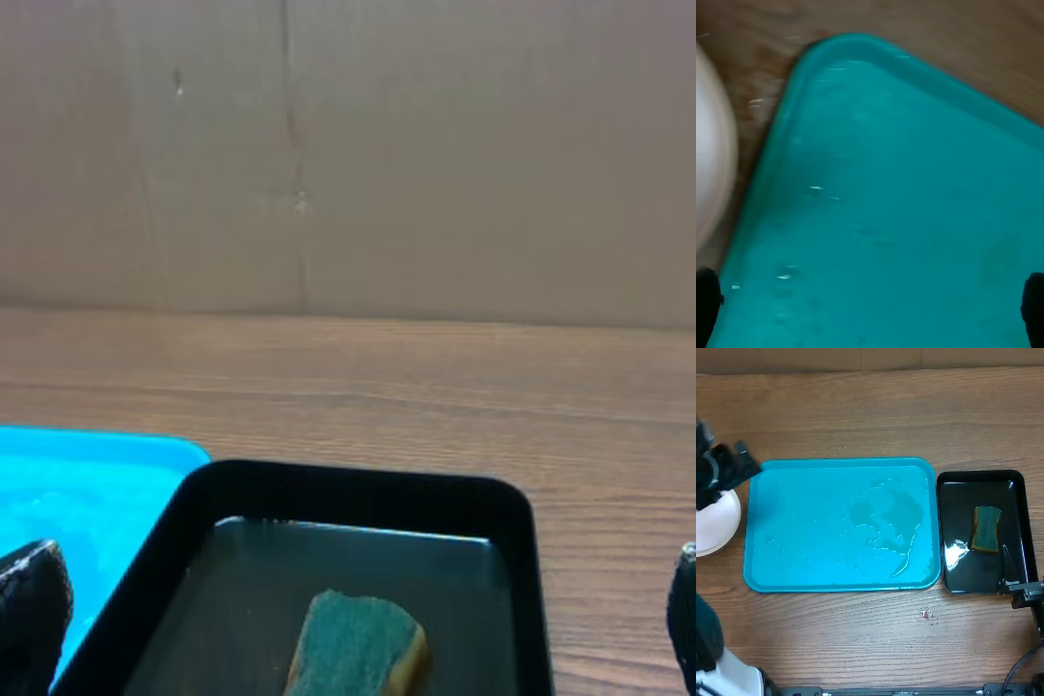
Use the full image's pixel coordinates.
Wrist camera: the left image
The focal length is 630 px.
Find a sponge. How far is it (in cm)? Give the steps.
Position in the image: (362, 648)
Opposite edges: (298, 642), (426, 642)
Apparent size = 426 - 298 = 128 px
True size ≈ 5.4 cm
Depth = focal length * true size / apparent size = 630 * 5.4 / 128 = 26.6 cm
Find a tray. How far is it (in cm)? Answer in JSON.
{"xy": [355, 492], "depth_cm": 35.3}
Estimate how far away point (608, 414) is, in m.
0.475
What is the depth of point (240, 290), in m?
0.653
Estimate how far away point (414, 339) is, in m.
0.603
